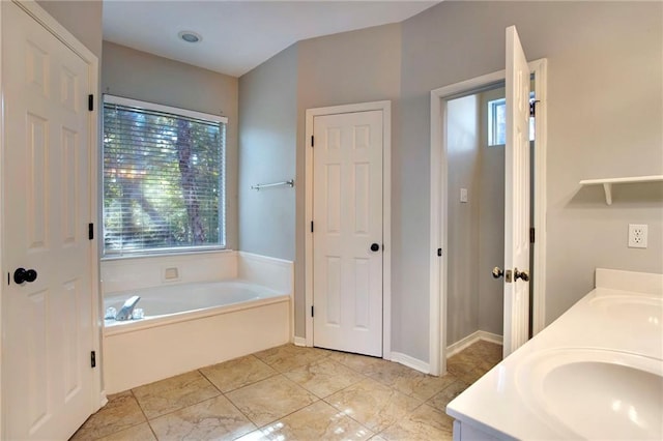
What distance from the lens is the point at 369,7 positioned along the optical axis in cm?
239

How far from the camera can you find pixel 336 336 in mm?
2812

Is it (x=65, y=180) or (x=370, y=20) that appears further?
(x=370, y=20)

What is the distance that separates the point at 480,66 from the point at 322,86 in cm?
124

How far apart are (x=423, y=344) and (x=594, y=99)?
178cm

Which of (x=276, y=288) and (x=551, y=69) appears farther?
(x=276, y=288)

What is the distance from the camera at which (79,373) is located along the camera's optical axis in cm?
178

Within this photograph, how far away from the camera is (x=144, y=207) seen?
3.15m

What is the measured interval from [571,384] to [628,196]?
1133mm

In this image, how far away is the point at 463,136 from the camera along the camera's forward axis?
113 inches

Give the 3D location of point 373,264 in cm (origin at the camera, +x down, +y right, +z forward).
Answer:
(35, 33, 268)

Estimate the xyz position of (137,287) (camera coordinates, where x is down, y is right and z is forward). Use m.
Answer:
(0.60, -1.76, 3.07)

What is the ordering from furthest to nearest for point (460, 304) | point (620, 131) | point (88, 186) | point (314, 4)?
1. point (460, 304)
2. point (314, 4)
3. point (88, 186)
4. point (620, 131)

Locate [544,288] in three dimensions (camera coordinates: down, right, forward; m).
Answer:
(0.36, 1.13, 1.79)

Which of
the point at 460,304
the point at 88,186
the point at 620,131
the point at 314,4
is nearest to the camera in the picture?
the point at 620,131

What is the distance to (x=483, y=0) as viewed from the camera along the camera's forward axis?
2.10 m

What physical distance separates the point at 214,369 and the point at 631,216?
2.62 meters

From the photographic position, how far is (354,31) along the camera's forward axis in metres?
2.69

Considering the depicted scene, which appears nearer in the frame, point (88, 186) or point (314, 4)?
point (88, 186)

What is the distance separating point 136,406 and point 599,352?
7.43 feet

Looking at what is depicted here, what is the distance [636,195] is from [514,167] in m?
0.65

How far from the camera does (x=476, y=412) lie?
0.63 m

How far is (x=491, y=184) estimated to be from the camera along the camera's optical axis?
3.01 metres
